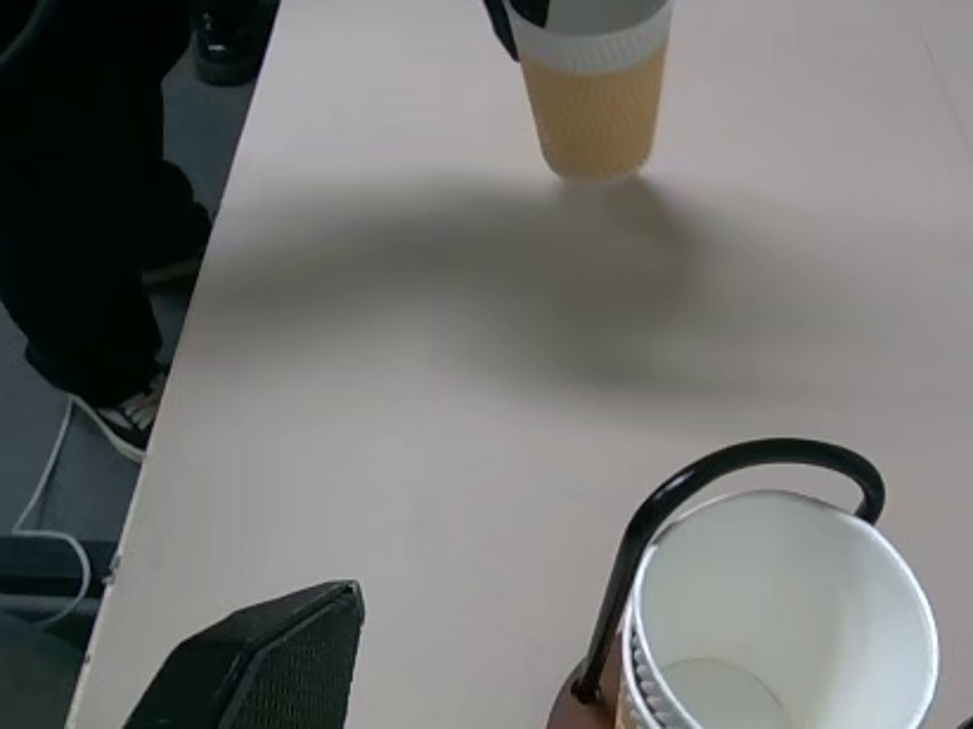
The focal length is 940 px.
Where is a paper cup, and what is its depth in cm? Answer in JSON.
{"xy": [593, 67], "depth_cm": 39.1}
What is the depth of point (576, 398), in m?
0.391
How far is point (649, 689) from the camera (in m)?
0.214
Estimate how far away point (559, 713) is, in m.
0.300
